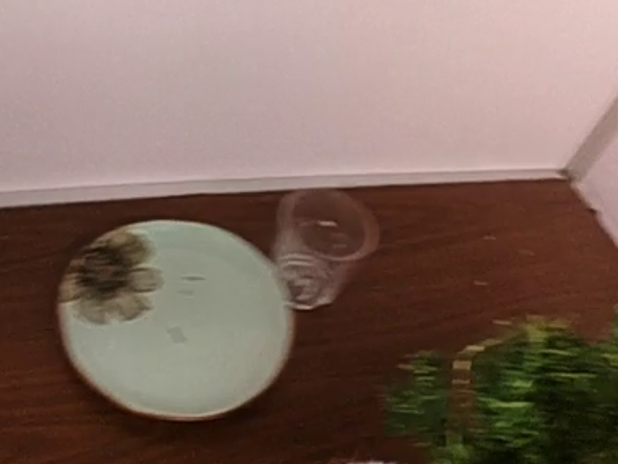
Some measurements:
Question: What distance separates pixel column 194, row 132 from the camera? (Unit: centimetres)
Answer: 54.9 centimetres

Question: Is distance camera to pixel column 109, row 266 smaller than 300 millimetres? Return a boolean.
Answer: false

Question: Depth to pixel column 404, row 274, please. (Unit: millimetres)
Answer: 589 millimetres

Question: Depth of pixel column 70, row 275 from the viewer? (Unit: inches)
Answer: 17.0 inches

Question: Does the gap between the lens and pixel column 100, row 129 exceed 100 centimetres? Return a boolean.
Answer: false

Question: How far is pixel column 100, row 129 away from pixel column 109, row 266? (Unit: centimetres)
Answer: 13.7 centimetres

